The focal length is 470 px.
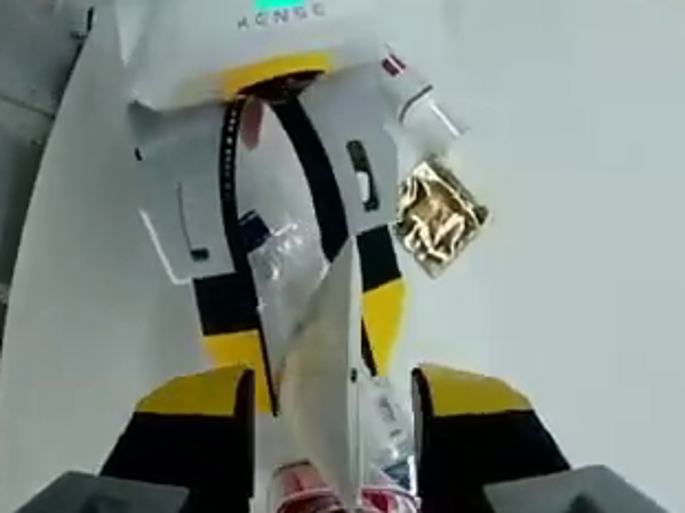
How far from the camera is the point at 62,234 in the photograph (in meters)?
0.268

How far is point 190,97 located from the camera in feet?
0.364

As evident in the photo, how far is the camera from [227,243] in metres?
0.157

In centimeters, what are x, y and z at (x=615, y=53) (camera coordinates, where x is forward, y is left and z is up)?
(39.1, -29.0, 19.8)

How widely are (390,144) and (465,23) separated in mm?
277

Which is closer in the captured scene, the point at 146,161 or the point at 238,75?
the point at 238,75

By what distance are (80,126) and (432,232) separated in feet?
0.859

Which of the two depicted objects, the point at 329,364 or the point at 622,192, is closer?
the point at 329,364

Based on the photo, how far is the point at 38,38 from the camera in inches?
10.68

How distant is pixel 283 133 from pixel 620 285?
0.280 metres

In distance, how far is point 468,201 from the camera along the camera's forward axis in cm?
31.6

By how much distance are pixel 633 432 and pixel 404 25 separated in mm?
381

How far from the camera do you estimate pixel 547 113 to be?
0.351 metres

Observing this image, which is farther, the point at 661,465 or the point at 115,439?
the point at 661,465

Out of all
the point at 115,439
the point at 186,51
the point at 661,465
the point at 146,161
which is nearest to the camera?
the point at 186,51

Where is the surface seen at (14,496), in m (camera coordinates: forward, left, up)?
(0.214, 0.204, -0.168)

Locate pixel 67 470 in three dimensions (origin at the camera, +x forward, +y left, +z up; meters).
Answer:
(0.228, 0.164, -0.141)

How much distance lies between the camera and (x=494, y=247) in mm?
310

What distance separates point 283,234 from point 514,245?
0.159 meters

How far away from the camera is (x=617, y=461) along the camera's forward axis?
0.904 ft

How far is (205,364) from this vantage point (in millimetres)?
263

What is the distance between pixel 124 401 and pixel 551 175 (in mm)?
339

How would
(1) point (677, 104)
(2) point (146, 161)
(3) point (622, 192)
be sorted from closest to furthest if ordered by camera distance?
1. (2) point (146, 161)
2. (3) point (622, 192)
3. (1) point (677, 104)
